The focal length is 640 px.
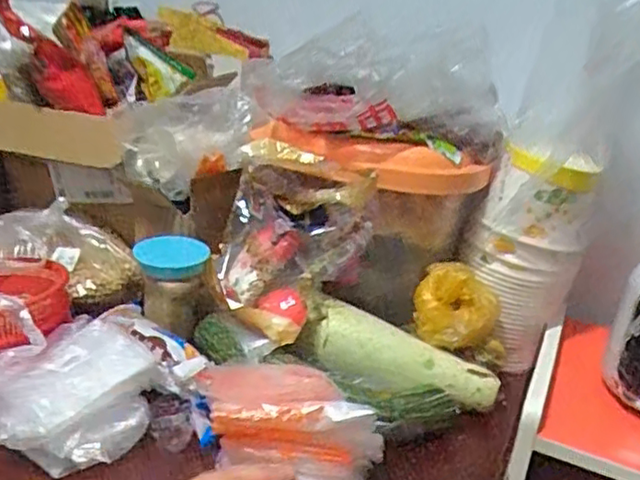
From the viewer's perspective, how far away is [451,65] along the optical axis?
73.9cm

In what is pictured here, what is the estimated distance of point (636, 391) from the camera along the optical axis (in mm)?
629

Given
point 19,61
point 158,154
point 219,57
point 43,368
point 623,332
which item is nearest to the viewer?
point 43,368

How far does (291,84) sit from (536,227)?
31.3 cm

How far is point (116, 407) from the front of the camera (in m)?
0.567

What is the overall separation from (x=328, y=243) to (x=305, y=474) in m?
0.249

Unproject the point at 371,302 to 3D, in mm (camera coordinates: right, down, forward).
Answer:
(63, 76, 770)

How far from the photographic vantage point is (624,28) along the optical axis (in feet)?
2.047

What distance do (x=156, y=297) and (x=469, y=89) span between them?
1.407 ft

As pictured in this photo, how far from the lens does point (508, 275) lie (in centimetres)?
73.6

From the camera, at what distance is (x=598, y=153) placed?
0.691m

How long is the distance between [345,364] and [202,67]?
1.662 feet

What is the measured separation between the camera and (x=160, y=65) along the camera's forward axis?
2.593 feet

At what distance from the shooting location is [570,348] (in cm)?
77.6

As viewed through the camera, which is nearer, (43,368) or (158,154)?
(43,368)

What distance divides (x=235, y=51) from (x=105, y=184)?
10.26 inches

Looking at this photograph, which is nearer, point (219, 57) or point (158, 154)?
point (158, 154)

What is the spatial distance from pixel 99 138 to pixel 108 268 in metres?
0.159

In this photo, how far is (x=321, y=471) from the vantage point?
1.764 ft

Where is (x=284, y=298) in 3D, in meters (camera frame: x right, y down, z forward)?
(-0.038, 0.062, 0.674)

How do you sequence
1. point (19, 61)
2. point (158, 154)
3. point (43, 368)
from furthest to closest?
1. point (19, 61)
2. point (158, 154)
3. point (43, 368)

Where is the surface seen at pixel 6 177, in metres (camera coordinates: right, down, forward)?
(-0.437, -0.088, 0.887)

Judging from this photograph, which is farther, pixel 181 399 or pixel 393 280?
pixel 393 280
